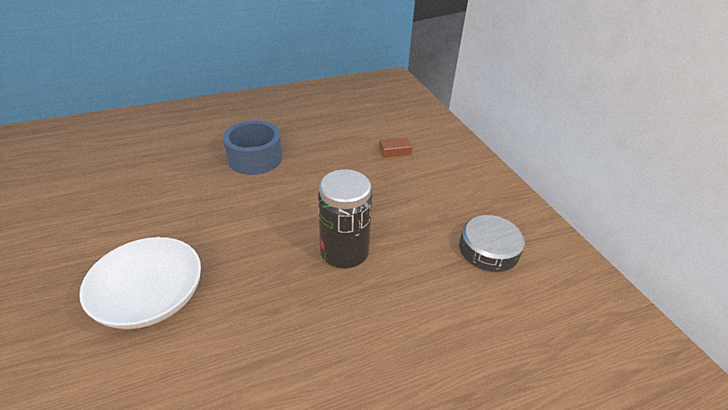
How far are the block at (x=395, y=147) and the can at (x=491, y=243) from each other, in cm? Format: JSON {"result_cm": 27.3}
How much farther into the scene does the spot at pixel (x=608, y=80) lie than the jar at (x=344, y=218), in cm? Format: JSON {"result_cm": 22.1}
Please tell me the depth of the bowl at (x=140, y=283) as seen from the camera. In cm, please. Format: JSON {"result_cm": 58.0}
Ranking the block at (x=395, y=147) and the can at (x=491, y=243) by distance from the camera, which comes out farther? Format: JSON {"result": "block"}
Is the distance from the camera to the spot at pixel (x=366, y=215) greater than the distance to the spot at pixel (x=135, y=210)? Format: JSON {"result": false}
Is the spot at pixel (x=499, y=234) farther from the camera than the spot at pixel (x=577, y=35), or is it the other way around? Format: JSON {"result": "spot at pixel (x=577, y=35)"}
